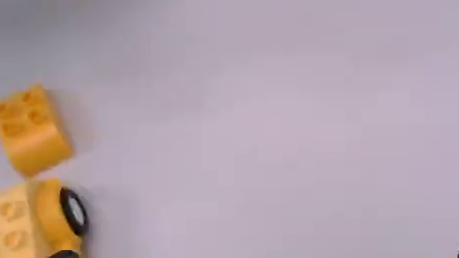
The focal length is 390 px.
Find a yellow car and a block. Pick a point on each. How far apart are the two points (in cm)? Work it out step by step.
Yellow car: pixel (8, 231), depth ≈ 18.2 cm
Block: pixel (34, 142), depth ≈ 23.5 cm
Difference in the image plane ≈ 4.4 cm
Depth difference = 23.5 − 18.2 = 5.3 cm
Straight-line distance = √(difference in the image plane² + depth difference²) = √(4.4² + 5.3²) = 6.9 cm
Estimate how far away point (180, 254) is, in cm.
21.8
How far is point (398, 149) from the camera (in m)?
0.25
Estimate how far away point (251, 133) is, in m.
0.26
